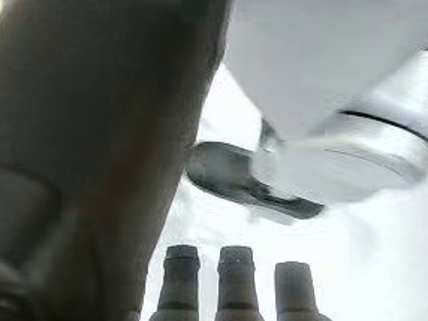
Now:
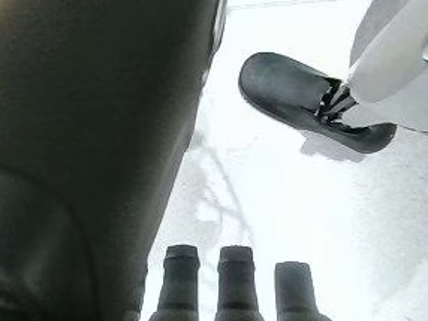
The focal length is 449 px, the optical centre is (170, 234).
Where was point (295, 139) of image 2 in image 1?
[241, 211]
